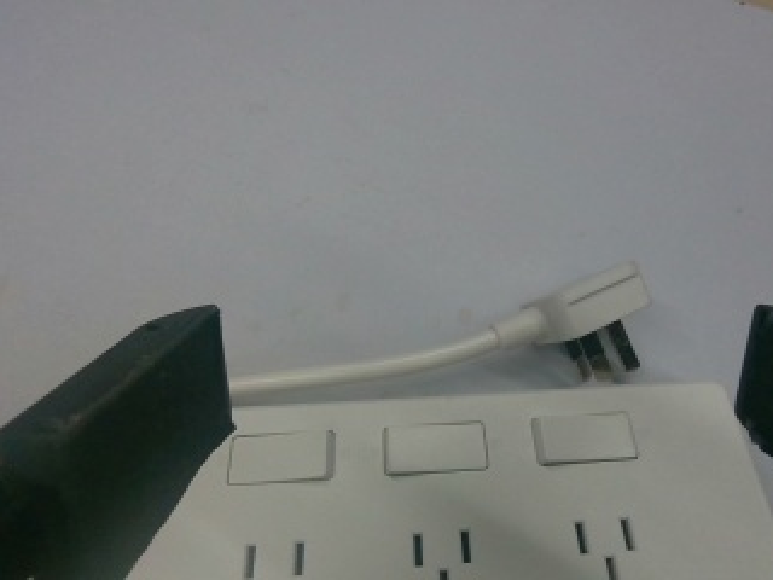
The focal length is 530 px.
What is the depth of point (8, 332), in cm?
19.7
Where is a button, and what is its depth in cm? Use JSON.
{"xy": [426, 448], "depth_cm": 15.1}
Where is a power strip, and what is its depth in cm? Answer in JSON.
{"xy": [573, 484], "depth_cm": 14.6}
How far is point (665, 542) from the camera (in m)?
0.138
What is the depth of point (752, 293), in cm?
21.2
